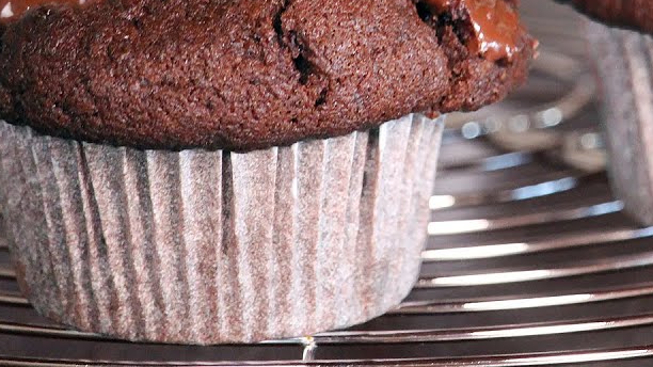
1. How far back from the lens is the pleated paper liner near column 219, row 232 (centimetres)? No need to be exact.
30 centimetres.
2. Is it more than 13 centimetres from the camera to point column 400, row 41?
Yes.
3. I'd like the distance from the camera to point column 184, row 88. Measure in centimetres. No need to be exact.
29 centimetres.
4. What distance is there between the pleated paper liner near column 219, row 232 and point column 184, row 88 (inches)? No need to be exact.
1 inch.
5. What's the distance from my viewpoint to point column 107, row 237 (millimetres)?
308 millimetres.
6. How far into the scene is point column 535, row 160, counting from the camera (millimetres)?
377 millimetres.
